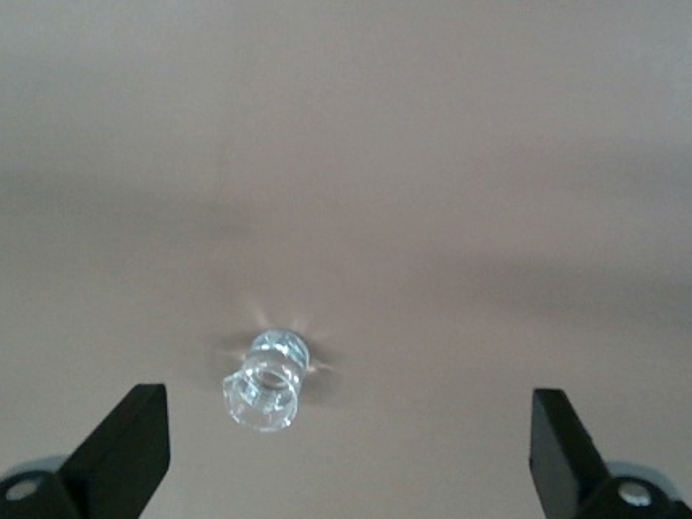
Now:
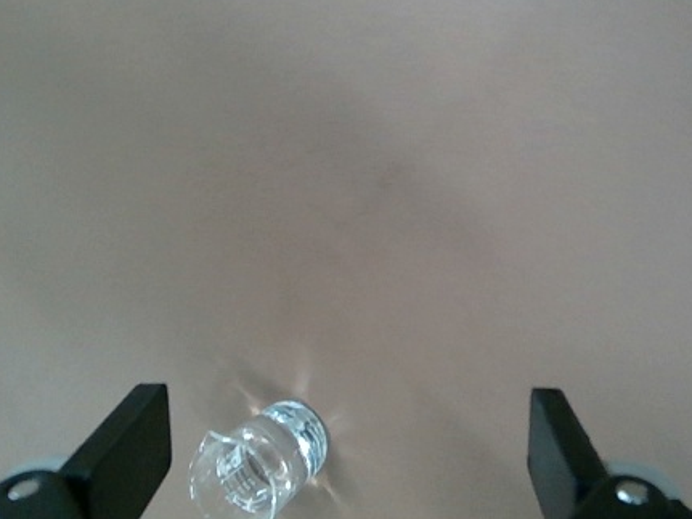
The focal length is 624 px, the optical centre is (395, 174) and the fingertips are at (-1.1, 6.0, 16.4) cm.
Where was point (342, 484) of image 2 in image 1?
[333, 358]
